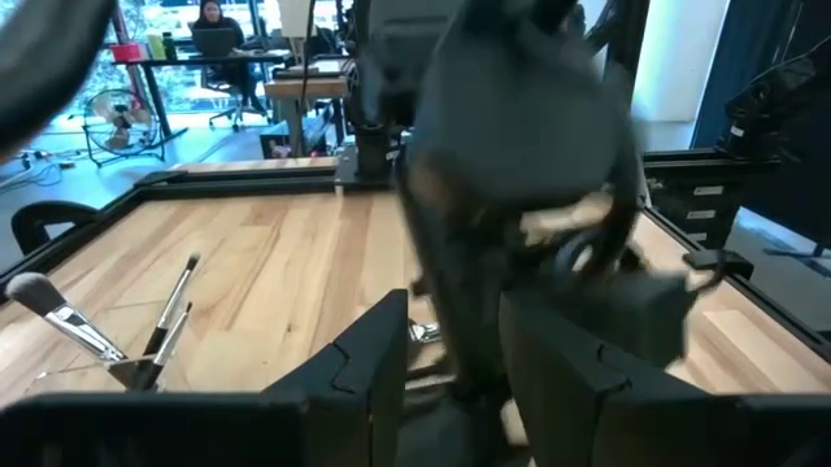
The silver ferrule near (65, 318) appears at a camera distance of 24.8 centimeters.
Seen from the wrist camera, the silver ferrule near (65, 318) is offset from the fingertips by 22.0 centimeters to the left.
